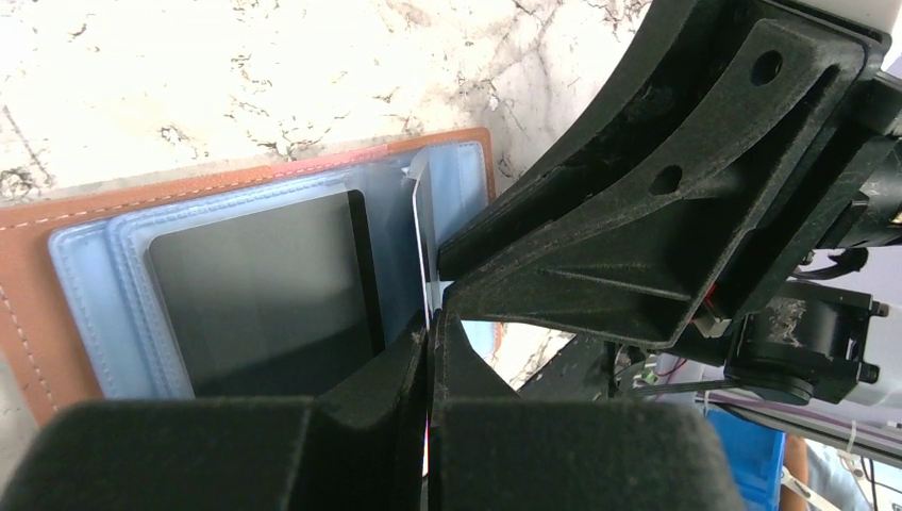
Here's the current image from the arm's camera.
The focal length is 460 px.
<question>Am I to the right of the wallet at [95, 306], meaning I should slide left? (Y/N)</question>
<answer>Y</answer>
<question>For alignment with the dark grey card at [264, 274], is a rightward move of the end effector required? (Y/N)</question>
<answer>N</answer>
